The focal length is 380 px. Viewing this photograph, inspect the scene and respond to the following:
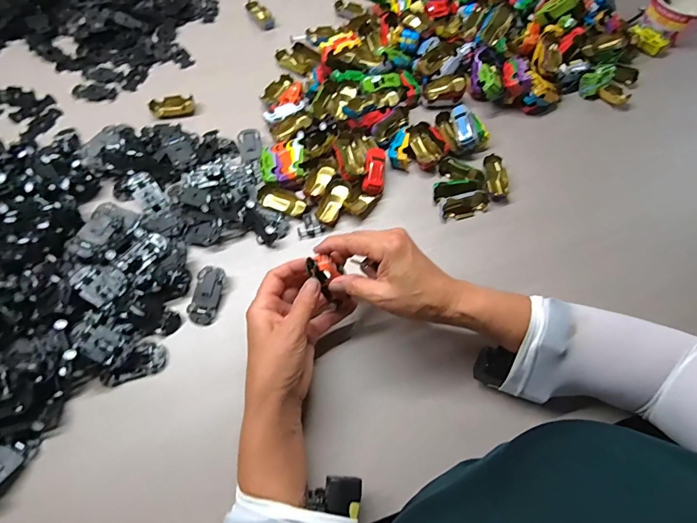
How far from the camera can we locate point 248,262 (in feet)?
1.585

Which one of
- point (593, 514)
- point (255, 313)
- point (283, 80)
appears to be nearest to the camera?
point (593, 514)

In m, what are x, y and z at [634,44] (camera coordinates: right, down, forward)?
(0.481, -0.366, 0.591)

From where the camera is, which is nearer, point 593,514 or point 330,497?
point 593,514

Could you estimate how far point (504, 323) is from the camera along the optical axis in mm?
339

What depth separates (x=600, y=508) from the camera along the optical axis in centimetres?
23.1

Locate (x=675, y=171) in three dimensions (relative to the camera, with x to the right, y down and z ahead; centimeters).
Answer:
(50.0, -13.8, 54.4)

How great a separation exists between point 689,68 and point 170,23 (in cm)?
87.0

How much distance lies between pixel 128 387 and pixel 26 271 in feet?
0.564

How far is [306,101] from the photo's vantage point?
0.571m

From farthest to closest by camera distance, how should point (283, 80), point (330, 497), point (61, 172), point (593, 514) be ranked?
point (283, 80), point (61, 172), point (330, 497), point (593, 514)

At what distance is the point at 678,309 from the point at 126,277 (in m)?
0.791

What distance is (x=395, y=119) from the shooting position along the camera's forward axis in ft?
1.821

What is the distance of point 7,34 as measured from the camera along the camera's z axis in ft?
2.147

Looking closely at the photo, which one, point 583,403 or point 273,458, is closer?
point 273,458

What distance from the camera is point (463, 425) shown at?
40.0cm

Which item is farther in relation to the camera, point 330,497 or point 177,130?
point 177,130

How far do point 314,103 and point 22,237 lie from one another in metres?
0.390

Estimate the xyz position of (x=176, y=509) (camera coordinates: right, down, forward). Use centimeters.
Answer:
(-19.4, 28.1, 46.4)

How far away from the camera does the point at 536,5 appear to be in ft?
1.919

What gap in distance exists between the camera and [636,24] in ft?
1.942

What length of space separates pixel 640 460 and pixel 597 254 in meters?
0.491

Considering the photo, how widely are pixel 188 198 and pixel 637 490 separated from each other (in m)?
0.506
